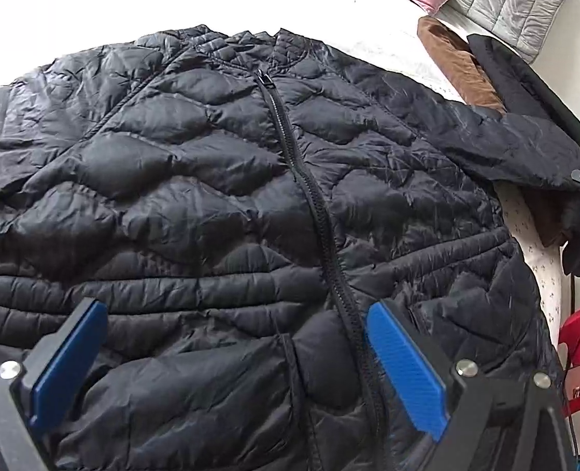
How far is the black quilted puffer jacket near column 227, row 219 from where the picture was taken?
8.8 inches.
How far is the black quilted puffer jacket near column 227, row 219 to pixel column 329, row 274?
3.5 inches.
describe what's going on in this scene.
a black quilted jacket is spread out flat on a light surface, with its front zipper running down the middle. two gripper fingers with blue pads reach in from the bottom of the view. some brown and dark fabric items lie near the top right, with a grey quilted item in the corner.
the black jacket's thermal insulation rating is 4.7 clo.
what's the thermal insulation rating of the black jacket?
the black jacket's thermal insulation rating is 4.7 clo.
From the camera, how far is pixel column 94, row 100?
9.7 inches.
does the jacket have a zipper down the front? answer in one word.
yes
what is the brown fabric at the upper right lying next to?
it's lying next to a dark, black-looking item, near the jacket's sleeve.
